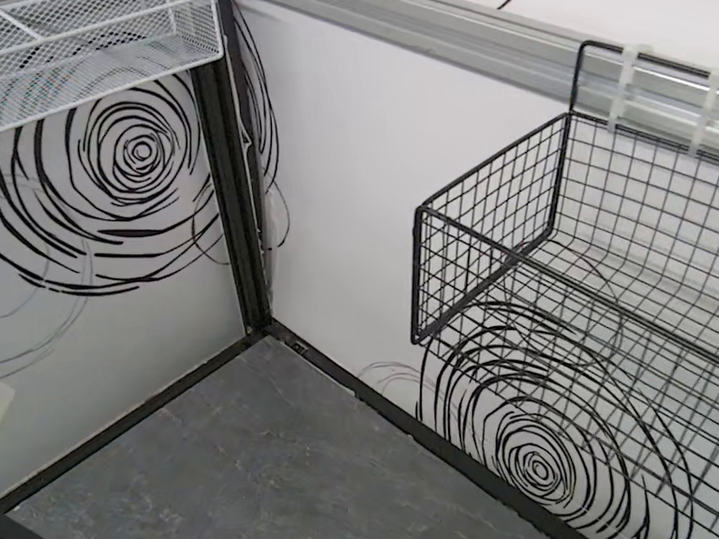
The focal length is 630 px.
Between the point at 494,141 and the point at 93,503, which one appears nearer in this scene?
the point at 494,141

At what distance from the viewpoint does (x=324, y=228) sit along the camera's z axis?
740 millimetres

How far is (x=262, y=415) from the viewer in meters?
0.727

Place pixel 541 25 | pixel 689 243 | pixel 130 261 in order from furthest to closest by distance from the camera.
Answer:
1. pixel 130 261
2. pixel 541 25
3. pixel 689 243

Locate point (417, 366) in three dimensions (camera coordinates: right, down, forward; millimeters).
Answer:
(68, 105, 707)

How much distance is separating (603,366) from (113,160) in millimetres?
517

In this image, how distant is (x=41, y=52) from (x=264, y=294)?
38.5 cm

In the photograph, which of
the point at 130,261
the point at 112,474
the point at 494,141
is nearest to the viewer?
the point at 494,141

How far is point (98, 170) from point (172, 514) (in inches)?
12.99

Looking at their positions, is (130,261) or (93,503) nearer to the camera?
(93,503)

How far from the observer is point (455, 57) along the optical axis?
17.39 inches

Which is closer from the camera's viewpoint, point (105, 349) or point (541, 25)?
point (541, 25)

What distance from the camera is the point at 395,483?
0.643 metres

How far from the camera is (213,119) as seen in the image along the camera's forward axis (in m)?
0.726

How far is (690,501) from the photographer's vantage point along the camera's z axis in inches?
19.82

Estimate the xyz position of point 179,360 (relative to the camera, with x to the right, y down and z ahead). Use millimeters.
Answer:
(-227, 112, 830)

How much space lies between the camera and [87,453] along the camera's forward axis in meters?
0.750

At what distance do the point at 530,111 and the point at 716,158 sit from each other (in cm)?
15.8

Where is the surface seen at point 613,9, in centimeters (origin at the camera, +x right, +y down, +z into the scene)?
(15.9, -14.9, 39.0)

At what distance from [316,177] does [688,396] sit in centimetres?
43.3

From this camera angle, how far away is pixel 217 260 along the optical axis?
2.685 ft

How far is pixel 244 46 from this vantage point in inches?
27.92

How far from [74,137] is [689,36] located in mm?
543
